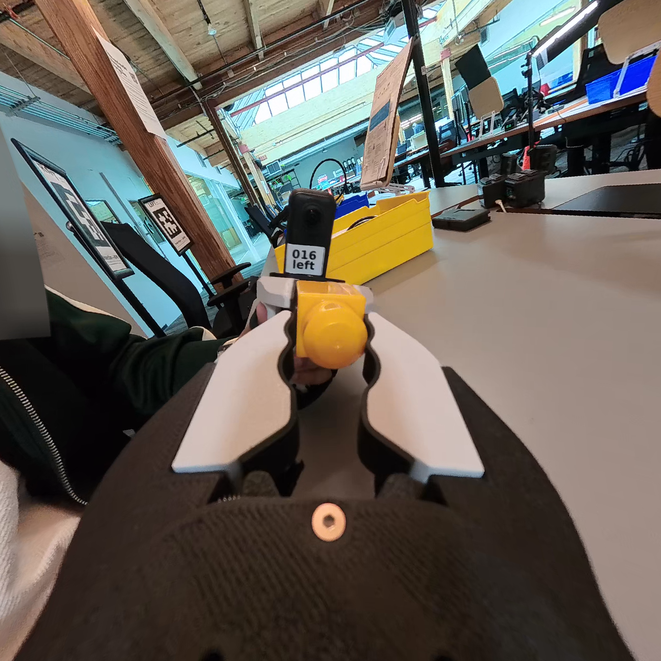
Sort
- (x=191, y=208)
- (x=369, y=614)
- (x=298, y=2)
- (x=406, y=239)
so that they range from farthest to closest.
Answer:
(x=298, y=2) > (x=191, y=208) > (x=406, y=239) > (x=369, y=614)

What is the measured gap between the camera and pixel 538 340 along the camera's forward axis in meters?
0.243

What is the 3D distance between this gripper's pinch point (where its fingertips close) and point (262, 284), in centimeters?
5.6

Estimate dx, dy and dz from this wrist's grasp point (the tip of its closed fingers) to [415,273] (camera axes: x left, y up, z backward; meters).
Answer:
(-0.145, 0.089, -0.324)

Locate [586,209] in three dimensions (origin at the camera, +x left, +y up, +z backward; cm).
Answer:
(-39.5, 18.6, -42.8)

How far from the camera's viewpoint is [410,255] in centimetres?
52.9

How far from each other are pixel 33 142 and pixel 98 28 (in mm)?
3005

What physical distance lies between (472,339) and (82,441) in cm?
39.4

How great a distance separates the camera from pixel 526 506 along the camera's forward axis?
2.26 inches

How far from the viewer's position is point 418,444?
0.226 feet

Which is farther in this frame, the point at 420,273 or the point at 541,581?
the point at 420,273

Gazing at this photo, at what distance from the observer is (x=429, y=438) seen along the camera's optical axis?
70mm

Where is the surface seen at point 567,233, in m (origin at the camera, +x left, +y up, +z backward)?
(-0.329, 0.134, -0.386)

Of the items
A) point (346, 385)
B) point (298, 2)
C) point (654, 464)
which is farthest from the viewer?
point (298, 2)

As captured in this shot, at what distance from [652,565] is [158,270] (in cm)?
131.7

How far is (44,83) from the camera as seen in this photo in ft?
11.541

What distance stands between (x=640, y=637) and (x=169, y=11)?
18.584 feet

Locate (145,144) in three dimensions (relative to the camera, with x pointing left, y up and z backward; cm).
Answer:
(100.2, 100.6, -150.2)

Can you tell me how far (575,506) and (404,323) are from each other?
234 millimetres

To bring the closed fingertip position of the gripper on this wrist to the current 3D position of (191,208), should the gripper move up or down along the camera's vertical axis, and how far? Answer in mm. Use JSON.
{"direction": "up", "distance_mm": 722}

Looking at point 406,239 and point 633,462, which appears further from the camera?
point 406,239

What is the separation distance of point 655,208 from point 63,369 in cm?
73.4

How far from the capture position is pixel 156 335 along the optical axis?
0.843m

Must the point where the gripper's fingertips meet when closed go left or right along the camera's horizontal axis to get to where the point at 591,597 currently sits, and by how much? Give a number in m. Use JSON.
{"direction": "right", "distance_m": 0.043}

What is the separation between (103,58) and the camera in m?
1.338

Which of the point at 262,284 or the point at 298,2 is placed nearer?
the point at 262,284

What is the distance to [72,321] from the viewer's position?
0.319 meters
